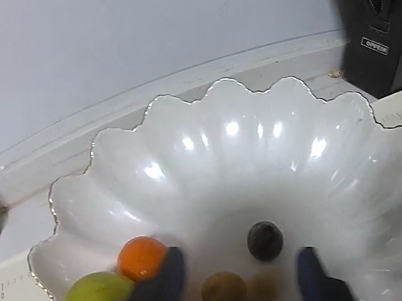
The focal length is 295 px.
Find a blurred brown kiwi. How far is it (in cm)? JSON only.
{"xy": [266, 284], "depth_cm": 19.6}
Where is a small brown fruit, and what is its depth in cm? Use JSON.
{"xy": [224, 290], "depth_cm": 17.3}
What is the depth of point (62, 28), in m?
0.22
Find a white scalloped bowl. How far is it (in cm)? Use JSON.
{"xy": [244, 151], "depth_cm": 26.8}
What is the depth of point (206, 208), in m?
0.25
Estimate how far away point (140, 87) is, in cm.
30.5
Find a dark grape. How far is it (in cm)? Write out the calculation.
Location: (266, 240)
Edges: (247, 241), (283, 241)
Apparent size = 283 - 247 = 36 px
Physical size ≈ 2.6 cm
Distance from the camera = focal length × physical size / apparent size = 295 × 2.6 / 36 = 21.3 cm
